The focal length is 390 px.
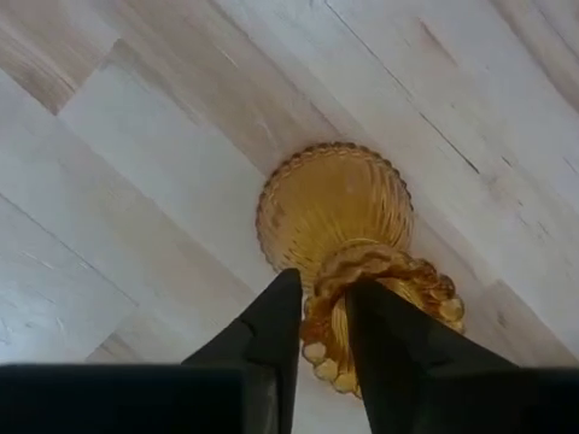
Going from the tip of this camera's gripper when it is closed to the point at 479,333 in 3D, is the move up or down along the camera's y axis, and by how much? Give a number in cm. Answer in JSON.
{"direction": "down", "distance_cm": 2.2}

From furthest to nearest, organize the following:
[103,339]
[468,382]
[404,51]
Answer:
1. [103,339]
2. [404,51]
3. [468,382]

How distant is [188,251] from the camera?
135 mm

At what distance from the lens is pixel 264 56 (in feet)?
0.39

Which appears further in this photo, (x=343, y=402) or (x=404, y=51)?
(x=343, y=402)

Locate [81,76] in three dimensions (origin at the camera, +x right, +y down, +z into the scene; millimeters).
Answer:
(-65, -44, 123)

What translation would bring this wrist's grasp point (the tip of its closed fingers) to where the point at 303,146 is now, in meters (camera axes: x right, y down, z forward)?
(-0.006, -0.042, 0.017)

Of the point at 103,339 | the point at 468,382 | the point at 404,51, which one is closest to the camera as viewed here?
the point at 468,382

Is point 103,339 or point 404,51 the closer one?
point 404,51

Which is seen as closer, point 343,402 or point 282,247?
point 282,247

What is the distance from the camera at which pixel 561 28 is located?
0.12 metres

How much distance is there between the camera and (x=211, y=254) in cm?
13.5

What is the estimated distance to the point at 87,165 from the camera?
0.424ft

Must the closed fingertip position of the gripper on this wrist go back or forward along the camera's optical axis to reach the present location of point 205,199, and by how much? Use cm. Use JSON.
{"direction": "forward", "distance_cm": 2.2}

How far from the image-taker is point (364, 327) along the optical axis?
8.4 centimetres

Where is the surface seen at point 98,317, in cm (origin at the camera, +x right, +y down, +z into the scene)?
(-6.9, 3.6, 14.1)

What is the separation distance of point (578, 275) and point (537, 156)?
0.147ft

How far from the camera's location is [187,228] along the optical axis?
13.3 centimetres

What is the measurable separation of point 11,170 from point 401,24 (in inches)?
5.26

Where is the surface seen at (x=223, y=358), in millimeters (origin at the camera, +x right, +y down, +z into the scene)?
(-10, 22, 60)

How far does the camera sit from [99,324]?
0.465ft

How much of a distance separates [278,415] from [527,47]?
12.3 cm

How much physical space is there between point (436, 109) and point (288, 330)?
3.42 inches

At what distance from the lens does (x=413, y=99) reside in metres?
0.12

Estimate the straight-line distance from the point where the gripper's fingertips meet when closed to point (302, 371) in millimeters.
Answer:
48

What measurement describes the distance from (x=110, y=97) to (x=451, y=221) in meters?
0.12

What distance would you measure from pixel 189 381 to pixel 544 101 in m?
0.13
